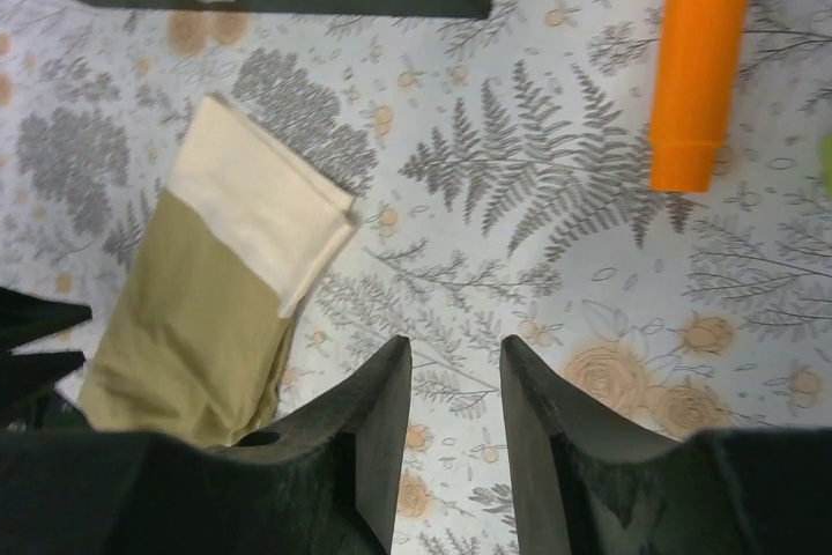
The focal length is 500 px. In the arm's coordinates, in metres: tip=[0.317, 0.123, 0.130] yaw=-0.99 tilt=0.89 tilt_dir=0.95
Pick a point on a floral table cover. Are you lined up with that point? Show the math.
Floral table cover: at (733, 306)
Where the gripper would land if lowered straight down: (552, 303)
Offset right in the image ~ 0.084 m
Offset up in the image ~ 0.002 m
Image right, in the arm's axes = (cos(yaw), sin(yaw)) = (cos(-0.99), sin(-0.99)) = (0.549, -0.836)
Image up, in the arm's axes = (-sin(yaw), cos(yaw)) = (0.836, 0.549)
Move = offset right * image right + offset up * image up = 0.084 * (0.549, -0.836) + 0.002 * (0.836, 0.549) = (0.048, -0.069) m
Goal = tip + move = (0.317, 0.123) + (0.048, -0.069) = (0.365, 0.054) m
Distance to move = sqrt(0.048**2 + (-0.069)**2) = 0.084 m
Lined up (within 0.02 m)? 0.084 >= 0.02, so no
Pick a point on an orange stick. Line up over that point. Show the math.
Orange stick: at (706, 93)
Where the gripper would land if lowered straight down: (552, 303)
Offset right in the image ~ 0.070 m
Offset up in the image ~ 0.093 m
Image right, in the arm's axes = (cos(yaw), sin(yaw)) = (cos(-0.99), sin(-0.99)) = (0.549, -0.836)
Image up, in the arm's axes = (-sin(yaw), cos(yaw)) = (0.836, 0.549)
Move = offset right * image right + offset up * image up = 0.070 * (0.549, -0.836) + 0.093 * (0.836, 0.549) = (0.116, -0.007) m
Goal = tip + move = (0.317, 0.123) + (0.116, -0.007) = (0.433, 0.116) m
Distance to move = sqrt(0.116**2 + (-0.007)**2) = 0.116 m
Lined up to begin with (within 0.02 m)? 0.116 >= 0.02, so no
